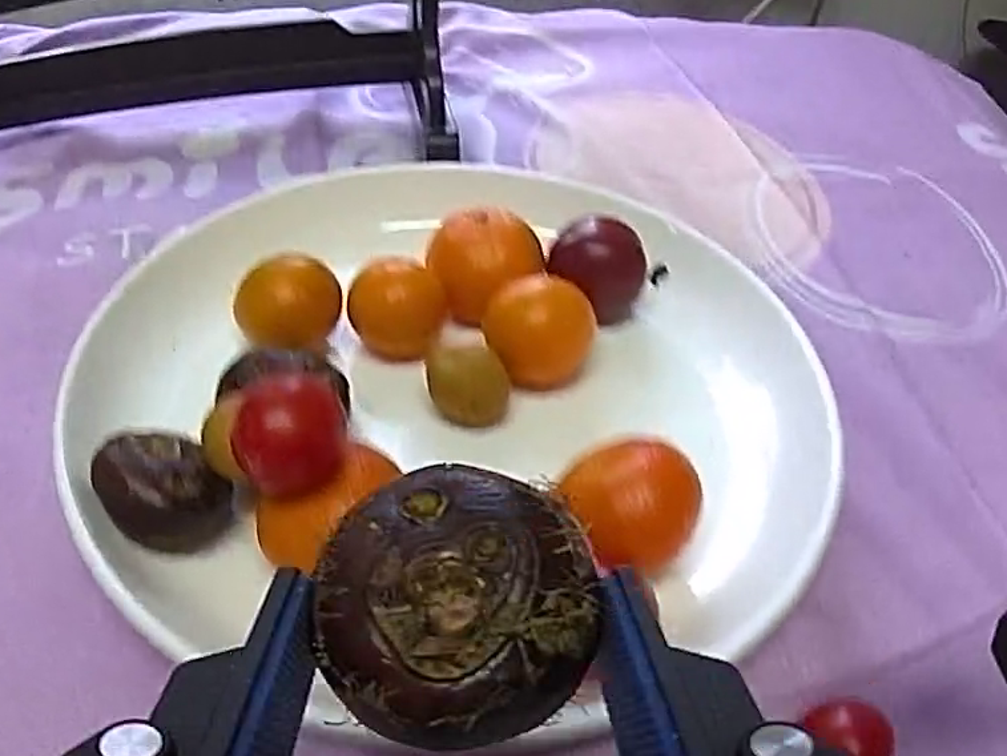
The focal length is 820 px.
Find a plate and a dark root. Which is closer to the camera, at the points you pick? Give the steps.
Plate: at (772, 446), depth ≈ 26.0 cm
Dark root: at (452, 619), depth ≈ 10.4 cm
Depths: 10.4 < 26.0
Closer: dark root
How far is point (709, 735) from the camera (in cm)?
8.1
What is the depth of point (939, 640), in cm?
22.3
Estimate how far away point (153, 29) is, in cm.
50.8
